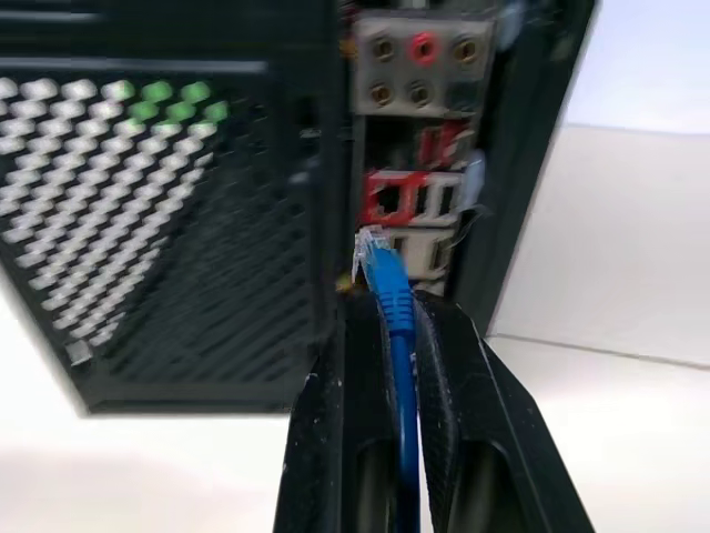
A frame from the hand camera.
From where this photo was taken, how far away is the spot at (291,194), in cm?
14.8
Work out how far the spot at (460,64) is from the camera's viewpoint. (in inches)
5.0
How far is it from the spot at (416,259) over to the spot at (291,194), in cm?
5.5
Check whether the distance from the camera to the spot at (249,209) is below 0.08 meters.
no
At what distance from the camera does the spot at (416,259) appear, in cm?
17.0
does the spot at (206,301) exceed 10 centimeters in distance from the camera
yes
